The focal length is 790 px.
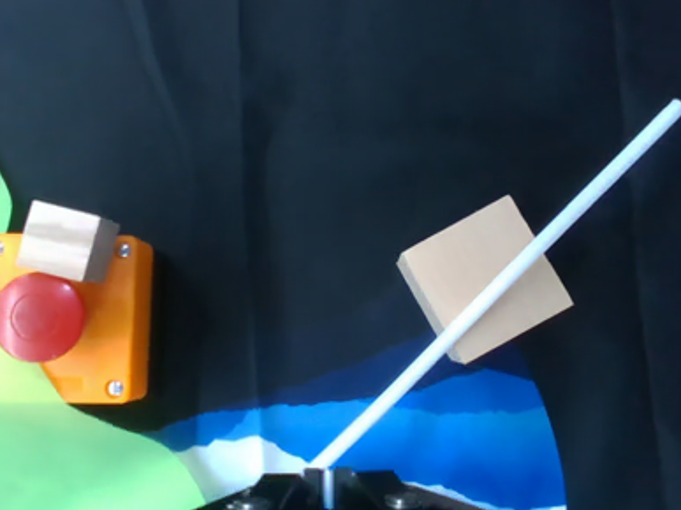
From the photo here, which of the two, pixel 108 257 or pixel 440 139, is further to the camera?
pixel 440 139

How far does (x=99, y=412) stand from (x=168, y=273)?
3.21 inches

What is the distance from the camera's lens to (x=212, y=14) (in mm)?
446

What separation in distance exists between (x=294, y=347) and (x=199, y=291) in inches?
2.35

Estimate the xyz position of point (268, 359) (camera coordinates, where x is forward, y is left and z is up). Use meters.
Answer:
(0.425, 0.039, -0.056)

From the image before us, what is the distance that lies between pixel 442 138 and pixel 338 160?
0.06 m

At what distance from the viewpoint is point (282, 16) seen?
446mm

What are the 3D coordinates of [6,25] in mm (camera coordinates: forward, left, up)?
(446, 186, 128)

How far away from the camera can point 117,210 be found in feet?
1.43

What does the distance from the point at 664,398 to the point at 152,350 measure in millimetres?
273

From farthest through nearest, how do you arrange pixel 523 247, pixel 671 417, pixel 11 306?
pixel 671 417 > pixel 523 247 > pixel 11 306

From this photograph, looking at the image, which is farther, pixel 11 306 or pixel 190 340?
pixel 190 340

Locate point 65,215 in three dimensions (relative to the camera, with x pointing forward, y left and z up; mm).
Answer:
(342, 118, 17)

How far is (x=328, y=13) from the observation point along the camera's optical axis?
44.6 cm

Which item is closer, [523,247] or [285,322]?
[523,247]

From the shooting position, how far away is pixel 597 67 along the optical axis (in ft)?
1.44

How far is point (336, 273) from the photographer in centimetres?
43.0

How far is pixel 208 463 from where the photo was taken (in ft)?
1.38

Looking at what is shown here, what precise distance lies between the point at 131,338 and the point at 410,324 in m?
0.15

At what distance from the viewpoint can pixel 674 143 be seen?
43.5cm

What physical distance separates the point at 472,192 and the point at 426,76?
0.07 metres

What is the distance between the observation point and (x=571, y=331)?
0.42 metres

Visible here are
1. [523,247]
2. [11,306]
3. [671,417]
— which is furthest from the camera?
[671,417]
